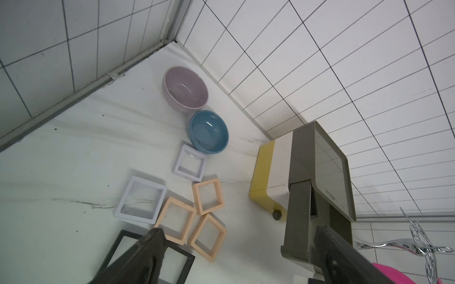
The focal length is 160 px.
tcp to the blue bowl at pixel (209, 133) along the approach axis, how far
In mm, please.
approximately 368mm
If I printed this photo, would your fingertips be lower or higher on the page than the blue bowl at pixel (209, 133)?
lower
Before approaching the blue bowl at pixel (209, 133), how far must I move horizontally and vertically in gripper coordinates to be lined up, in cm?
left by 7.3cm and down by 10.2cm
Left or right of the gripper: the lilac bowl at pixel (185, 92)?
left
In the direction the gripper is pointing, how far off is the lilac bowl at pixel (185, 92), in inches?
approximately 15.6in
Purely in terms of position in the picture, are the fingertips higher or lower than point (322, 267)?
higher
